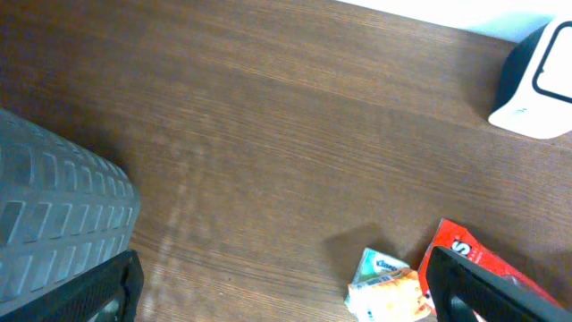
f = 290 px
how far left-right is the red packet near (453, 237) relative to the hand Right 212 millimeters
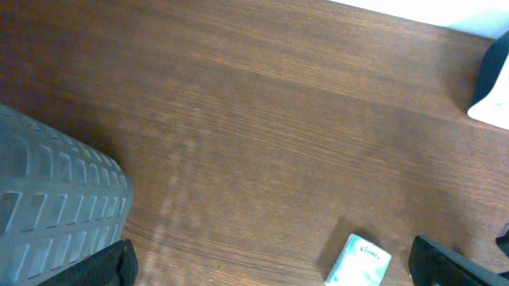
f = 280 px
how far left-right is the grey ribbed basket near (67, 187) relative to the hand Left 168 millimeters
